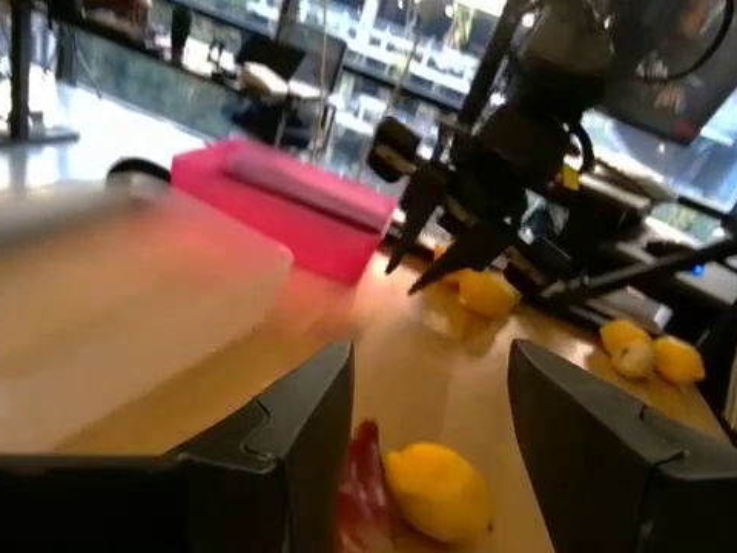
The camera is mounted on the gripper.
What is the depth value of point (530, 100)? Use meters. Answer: 0.368m
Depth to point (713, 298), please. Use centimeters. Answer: 78.0cm
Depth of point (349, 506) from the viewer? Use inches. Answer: 11.0in
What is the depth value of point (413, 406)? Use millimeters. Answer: 413mm
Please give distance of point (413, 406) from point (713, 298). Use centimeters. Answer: 63.6cm
